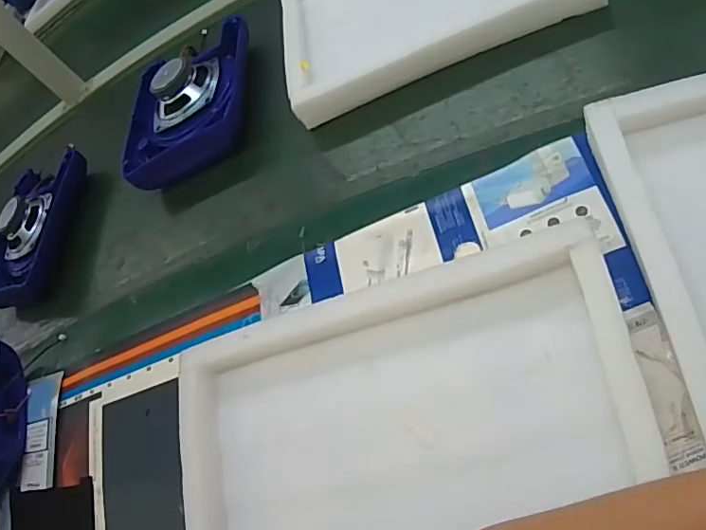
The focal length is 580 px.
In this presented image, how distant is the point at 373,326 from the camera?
436 mm

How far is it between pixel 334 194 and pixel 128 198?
1.144ft

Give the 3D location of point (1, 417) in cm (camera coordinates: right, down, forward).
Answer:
(-47.1, 18.2, 64.0)

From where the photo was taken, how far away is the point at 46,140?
1012mm

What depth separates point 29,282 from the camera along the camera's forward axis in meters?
0.76

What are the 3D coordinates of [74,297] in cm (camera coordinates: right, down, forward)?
(-37.9, 3.6, 71.9)

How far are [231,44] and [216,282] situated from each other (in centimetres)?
32.6

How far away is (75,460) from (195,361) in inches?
9.64

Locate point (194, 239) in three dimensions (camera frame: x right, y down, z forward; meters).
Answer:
(-0.178, -0.030, 0.633)

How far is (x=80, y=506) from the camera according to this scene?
0.54 meters

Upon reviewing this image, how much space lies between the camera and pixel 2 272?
776mm

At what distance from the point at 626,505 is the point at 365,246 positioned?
12.60 inches

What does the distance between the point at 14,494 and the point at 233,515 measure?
0.39 meters

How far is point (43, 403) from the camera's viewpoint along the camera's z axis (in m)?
0.64

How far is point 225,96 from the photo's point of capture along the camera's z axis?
0.68m

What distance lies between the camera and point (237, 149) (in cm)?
66.5

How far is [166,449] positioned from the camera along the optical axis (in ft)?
1.75
